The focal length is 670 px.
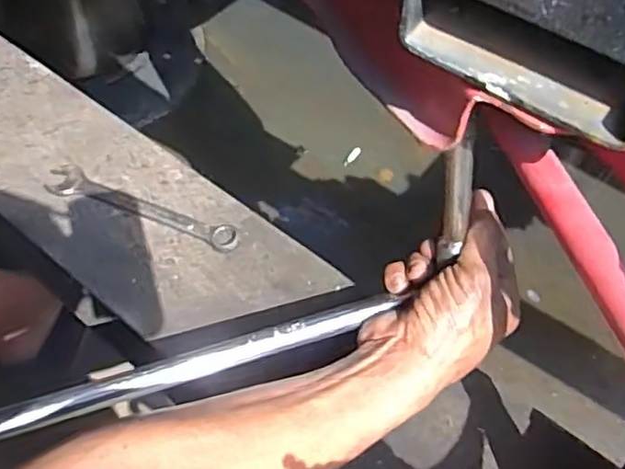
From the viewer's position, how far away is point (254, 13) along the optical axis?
4.153 ft

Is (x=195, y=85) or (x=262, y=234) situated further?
(x=195, y=85)

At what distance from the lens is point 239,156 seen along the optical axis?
43.29 inches

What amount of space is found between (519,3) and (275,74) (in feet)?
3.111

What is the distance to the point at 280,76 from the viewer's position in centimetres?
117.9

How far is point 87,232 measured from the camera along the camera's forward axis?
52.5cm

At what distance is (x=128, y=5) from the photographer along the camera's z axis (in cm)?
107.0

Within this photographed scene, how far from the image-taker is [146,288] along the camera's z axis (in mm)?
494

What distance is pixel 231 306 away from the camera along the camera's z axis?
1.588 ft

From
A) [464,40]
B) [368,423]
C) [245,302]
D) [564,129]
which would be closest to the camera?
[564,129]

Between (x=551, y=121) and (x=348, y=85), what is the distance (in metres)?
0.875

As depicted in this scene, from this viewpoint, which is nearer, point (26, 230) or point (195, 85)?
point (26, 230)

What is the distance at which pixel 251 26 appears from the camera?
4.097 ft

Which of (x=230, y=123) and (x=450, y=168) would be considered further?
(x=230, y=123)

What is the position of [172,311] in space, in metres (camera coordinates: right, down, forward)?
(-0.100, 0.055, 0.484)

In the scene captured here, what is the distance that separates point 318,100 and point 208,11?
319mm

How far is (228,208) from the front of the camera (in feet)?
1.753

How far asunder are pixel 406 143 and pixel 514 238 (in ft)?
0.739

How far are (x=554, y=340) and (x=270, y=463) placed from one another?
662mm

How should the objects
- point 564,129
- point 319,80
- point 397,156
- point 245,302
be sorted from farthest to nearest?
point 319,80 → point 397,156 → point 245,302 → point 564,129

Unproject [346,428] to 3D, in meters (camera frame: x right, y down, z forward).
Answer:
(0.017, 0.100, 0.347)

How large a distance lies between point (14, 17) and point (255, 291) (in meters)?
0.570

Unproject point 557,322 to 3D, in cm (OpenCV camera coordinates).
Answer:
(33.6, 12.1, 90.8)
